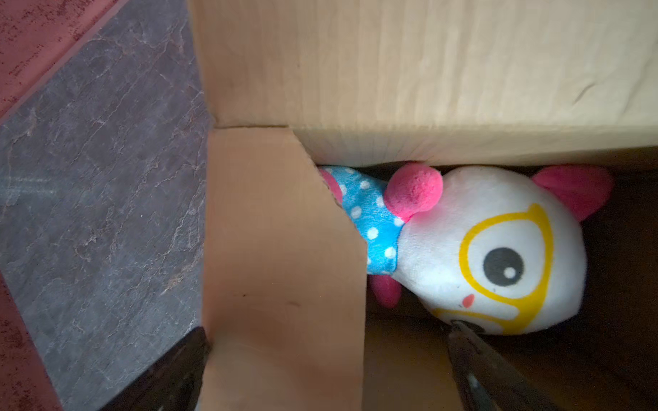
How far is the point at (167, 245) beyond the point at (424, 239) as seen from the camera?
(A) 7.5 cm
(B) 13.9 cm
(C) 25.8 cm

(B) 13.9 cm

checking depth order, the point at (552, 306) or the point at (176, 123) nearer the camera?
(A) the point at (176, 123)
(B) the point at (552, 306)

(B) the point at (552, 306)

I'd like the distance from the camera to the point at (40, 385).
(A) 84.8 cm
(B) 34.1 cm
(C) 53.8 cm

(B) 34.1 cm

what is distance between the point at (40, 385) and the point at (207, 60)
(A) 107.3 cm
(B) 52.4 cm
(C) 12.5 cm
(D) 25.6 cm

(B) 52.4 cm

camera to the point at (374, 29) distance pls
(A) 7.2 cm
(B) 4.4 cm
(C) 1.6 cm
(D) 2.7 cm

(A) 7.2 cm

